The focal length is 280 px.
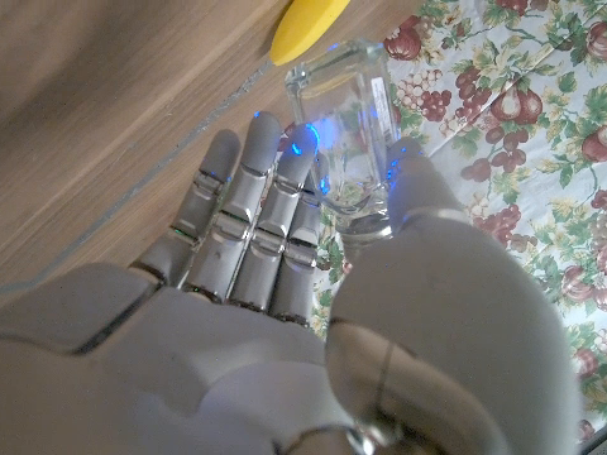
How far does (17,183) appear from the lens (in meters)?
0.182

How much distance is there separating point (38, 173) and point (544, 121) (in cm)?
76.1

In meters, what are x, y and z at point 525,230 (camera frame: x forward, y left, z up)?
(0.580, -0.427, -0.007)

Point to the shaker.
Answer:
[345, 124]

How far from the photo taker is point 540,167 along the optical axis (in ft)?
1.889

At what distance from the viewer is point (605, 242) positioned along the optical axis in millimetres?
580

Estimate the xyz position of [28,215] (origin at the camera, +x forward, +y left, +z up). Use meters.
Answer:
(0.215, 0.224, 0.009)

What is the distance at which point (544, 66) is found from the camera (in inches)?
22.53

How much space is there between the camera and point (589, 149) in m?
0.573

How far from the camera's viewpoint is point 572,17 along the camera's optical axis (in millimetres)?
571

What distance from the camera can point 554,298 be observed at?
58.6 cm

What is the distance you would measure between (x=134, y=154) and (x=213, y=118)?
9.4 cm

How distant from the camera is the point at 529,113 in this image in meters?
0.574

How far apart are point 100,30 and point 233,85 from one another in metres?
0.153

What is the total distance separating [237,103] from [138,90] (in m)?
0.140

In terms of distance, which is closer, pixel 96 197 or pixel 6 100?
pixel 6 100

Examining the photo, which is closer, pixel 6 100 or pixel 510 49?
pixel 6 100
